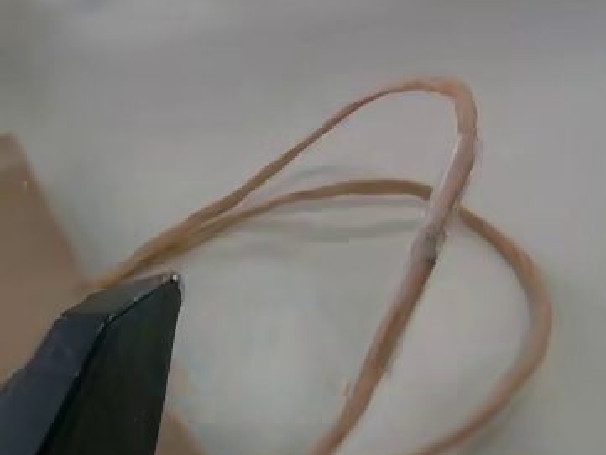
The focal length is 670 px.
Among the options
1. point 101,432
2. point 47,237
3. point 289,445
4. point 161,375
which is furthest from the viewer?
point 47,237

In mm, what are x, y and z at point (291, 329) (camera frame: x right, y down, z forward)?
(-3, 25, 162)

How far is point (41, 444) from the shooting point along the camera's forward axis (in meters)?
0.062

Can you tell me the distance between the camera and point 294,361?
0.514 ft

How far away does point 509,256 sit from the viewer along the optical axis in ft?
0.534

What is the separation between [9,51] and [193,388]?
0.549ft

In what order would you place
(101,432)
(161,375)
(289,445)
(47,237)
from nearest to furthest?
(101,432)
(161,375)
(289,445)
(47,237)

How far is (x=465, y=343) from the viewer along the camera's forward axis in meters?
0.151

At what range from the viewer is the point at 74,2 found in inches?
10.66

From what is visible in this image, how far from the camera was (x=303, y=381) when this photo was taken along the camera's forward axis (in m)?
0.153

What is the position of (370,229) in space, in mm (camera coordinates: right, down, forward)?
(18, 1, 176)

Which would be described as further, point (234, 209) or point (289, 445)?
point (234, 209)

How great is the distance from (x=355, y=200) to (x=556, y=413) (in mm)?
77

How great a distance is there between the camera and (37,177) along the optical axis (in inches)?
8.35

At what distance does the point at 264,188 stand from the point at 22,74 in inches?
4.52

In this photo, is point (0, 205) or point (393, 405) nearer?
point (393, 405)

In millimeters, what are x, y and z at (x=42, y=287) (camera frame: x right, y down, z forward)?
(-65, 15, 170)

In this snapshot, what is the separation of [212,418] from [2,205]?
0.086 m

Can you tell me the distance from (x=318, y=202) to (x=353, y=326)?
1.61 inches

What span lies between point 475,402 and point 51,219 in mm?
124

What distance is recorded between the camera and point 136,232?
0.191 meters

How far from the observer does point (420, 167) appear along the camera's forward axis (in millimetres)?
185

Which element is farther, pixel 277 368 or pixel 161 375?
pixel 277 368
